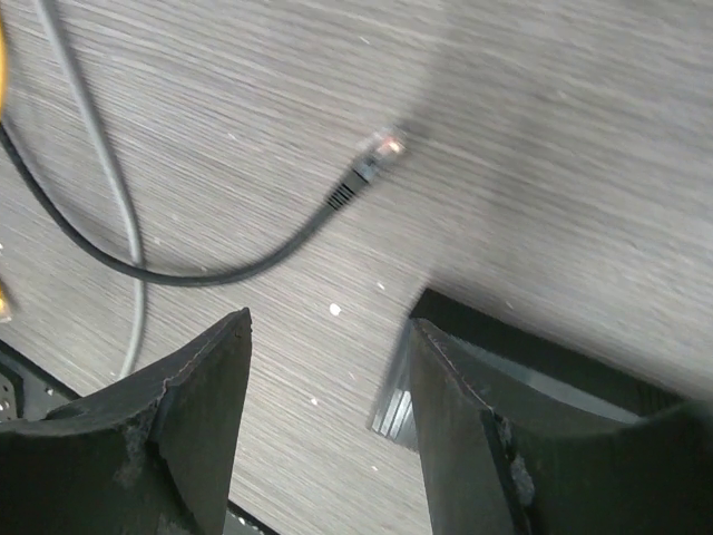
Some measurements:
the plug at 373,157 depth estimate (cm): 20.0
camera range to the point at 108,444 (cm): 5.7
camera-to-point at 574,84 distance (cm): 16.3
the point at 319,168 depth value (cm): 21.2
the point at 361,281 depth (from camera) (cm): 22.5
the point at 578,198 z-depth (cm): 17.5
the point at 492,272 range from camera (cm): 19.8
